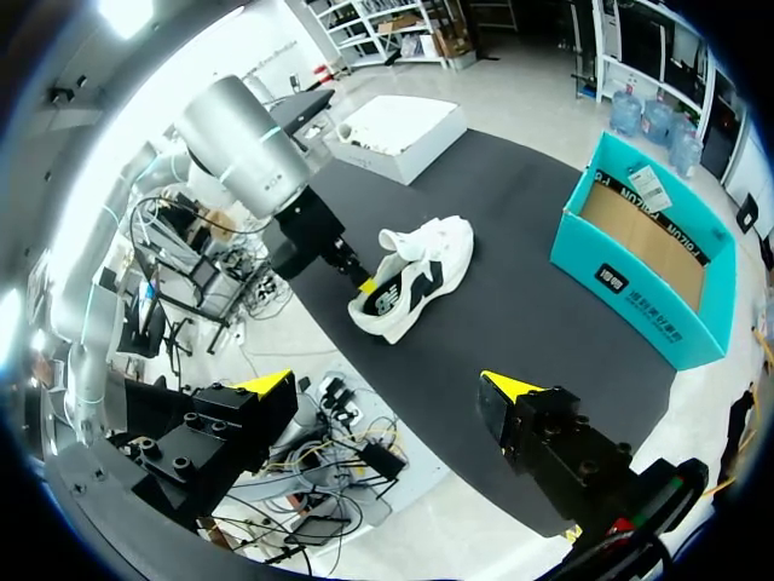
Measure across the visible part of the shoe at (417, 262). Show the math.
Actual size: about 24.2 cm
Endpoints: (385, 339), (437, 218)
Size in pixels = sqrt((437 - 385)^2 + (339 - 218)^2) = 132 px
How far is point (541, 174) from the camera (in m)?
0.508
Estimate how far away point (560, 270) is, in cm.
41.6
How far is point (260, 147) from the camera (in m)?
0.221
